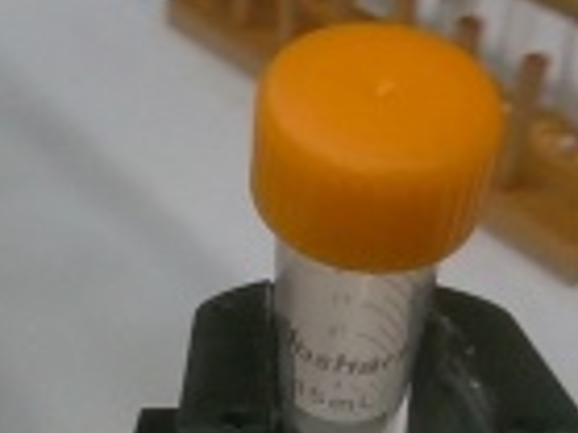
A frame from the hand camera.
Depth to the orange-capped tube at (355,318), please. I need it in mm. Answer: About 75 millimetres.
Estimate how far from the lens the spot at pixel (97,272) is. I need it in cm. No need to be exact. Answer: I'd estimate 33 centimetres.
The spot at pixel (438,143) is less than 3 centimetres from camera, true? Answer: Nope
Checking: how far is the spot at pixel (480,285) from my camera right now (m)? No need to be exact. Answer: 0.34 metres, roughly.
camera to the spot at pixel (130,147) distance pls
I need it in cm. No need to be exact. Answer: It's 39 centimetres away.
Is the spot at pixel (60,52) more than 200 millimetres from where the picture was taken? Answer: Yep
